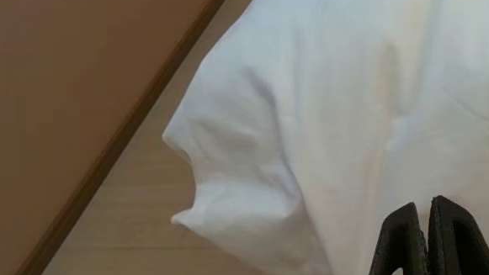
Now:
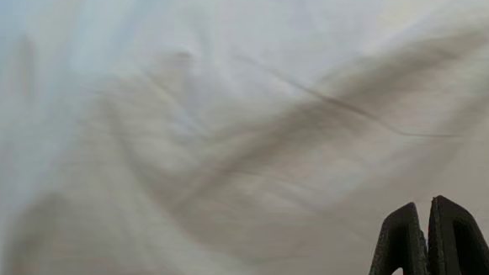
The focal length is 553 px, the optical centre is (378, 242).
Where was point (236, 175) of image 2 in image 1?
out of view
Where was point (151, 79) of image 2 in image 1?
out of view
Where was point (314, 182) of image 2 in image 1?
out of view
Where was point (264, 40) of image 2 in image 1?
out of view
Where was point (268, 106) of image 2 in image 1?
out of view
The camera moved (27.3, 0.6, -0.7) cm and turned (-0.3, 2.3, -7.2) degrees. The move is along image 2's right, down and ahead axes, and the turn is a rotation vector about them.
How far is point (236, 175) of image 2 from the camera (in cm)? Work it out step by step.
Same point in image 1: out of view, so can't triangulate
Depth by eye ≈ 37.3 cm
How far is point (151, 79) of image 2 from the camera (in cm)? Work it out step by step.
Same point in image 1: out of view, so can't triangulate
Depth by eye ≈ 36.7 cm
